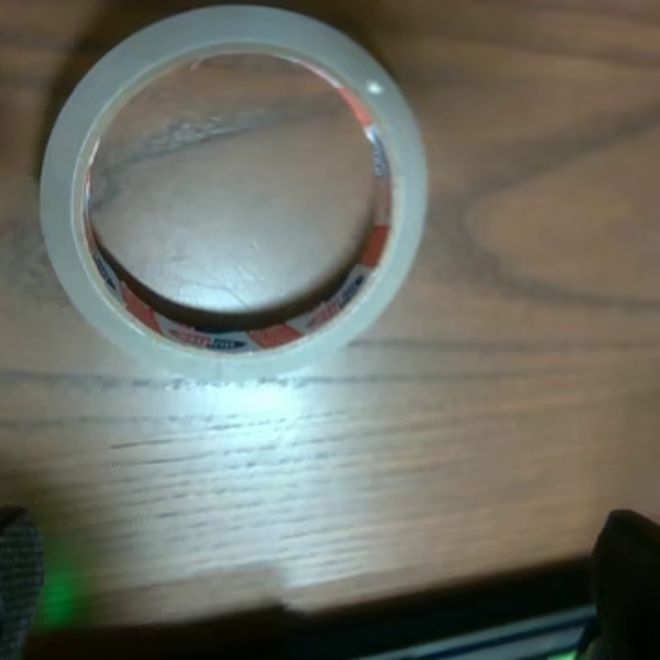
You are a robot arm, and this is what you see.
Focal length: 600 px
lateral correction for the tape roll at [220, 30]:
Left 1.9cm.
TCP to the tape roll along tool axis:
7.3cm.
up-down alignment to the tape roll, tool frame:
Up 7.4cm.
